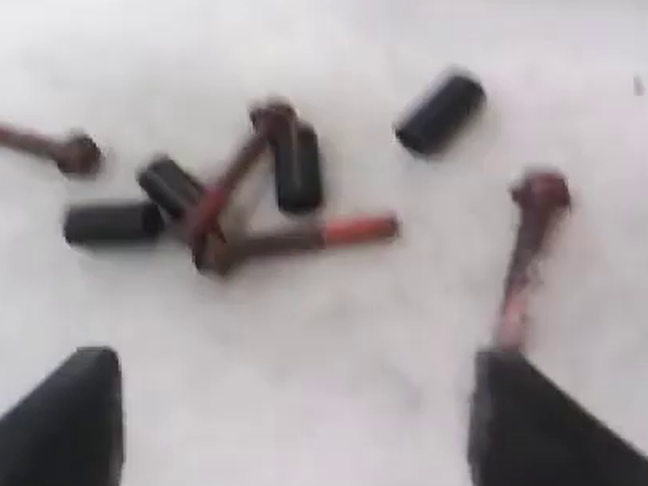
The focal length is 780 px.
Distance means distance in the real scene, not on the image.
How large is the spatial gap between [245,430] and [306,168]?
94 millimetres

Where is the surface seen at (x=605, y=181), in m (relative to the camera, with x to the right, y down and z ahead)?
(0.097, -0.021, 0.273)

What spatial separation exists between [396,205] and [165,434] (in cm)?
11.2

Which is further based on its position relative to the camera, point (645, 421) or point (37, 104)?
point (37, 104)

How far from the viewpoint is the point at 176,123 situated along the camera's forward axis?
331 millimetres

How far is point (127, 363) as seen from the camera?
0.925 feet

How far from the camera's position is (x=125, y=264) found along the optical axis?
11.90 inches

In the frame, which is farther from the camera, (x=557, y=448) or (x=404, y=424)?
(x=404, y=424)

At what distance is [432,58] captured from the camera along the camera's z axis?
1.040 feet

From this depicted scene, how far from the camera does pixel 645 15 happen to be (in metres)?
0.304

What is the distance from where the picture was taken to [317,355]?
26.6 cm

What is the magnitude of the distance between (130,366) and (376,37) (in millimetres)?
167

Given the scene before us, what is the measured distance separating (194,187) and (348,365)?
0.289 feet

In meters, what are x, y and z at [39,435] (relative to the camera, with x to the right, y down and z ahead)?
(-0.032, 0.021, 0.089)

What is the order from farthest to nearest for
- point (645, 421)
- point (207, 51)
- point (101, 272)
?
point (207, 51) > point (101, 272) > point (645, 421)

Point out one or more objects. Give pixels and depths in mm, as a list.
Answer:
- loose bolt [525, 248]: 260 mm

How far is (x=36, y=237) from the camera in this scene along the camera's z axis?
1.045 ft

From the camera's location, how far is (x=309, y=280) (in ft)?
0.920
